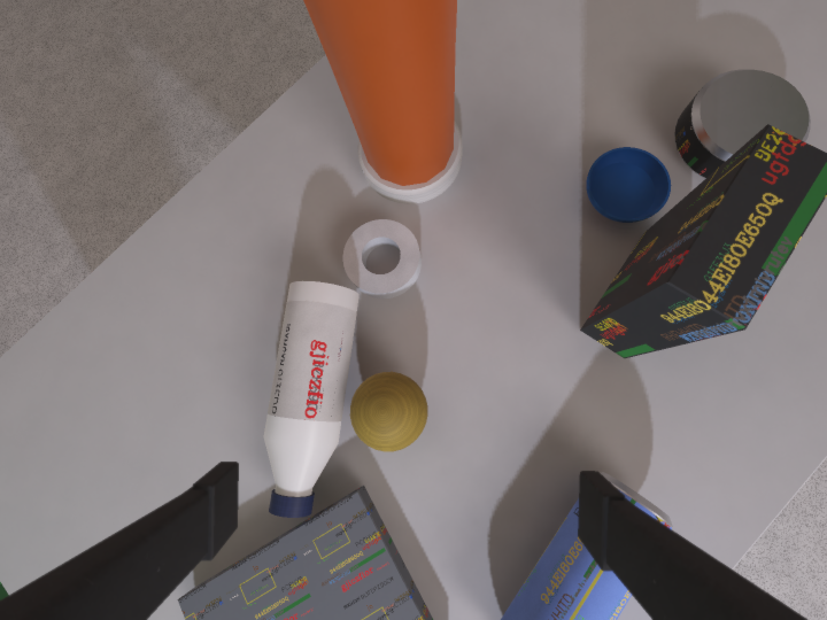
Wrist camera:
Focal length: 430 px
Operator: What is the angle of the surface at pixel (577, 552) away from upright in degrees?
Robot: 47
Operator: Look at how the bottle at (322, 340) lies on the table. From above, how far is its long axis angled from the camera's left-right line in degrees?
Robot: 84
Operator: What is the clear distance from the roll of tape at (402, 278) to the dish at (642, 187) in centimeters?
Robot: 14
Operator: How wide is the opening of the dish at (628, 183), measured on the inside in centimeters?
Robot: 6
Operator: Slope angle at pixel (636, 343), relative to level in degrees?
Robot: 90
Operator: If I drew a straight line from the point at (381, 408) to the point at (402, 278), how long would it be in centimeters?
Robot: 11
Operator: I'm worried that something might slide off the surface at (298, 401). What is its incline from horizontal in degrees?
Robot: 5
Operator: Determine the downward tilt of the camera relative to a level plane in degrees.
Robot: 77
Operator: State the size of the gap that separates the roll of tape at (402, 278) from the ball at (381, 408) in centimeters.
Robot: 6
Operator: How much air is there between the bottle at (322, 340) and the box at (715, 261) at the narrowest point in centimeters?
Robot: 17
